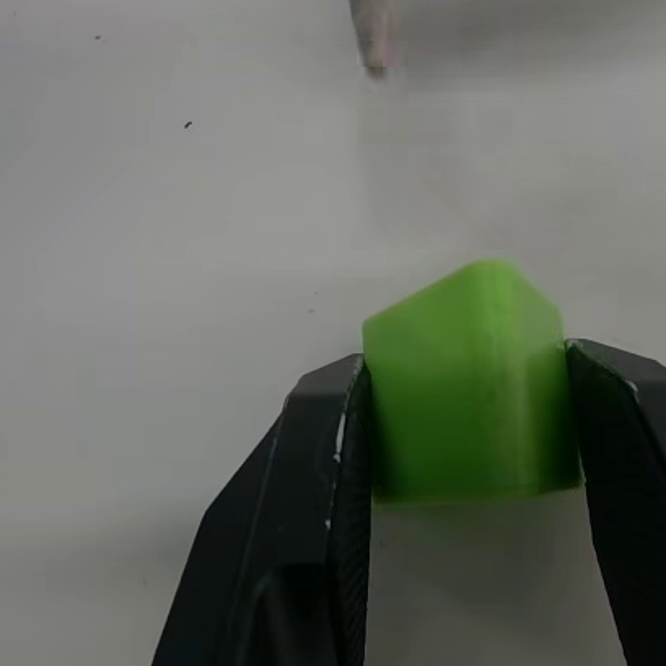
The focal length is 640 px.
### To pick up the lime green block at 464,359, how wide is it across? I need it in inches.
1.1 inches

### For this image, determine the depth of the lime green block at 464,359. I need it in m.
0.080 meters

